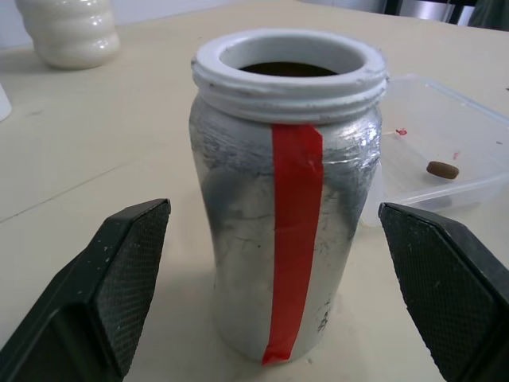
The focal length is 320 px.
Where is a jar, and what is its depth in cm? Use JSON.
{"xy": [285, 121], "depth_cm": 6.2}
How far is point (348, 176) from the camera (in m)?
0.069
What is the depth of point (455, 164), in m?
0.231
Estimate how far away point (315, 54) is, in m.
0.082
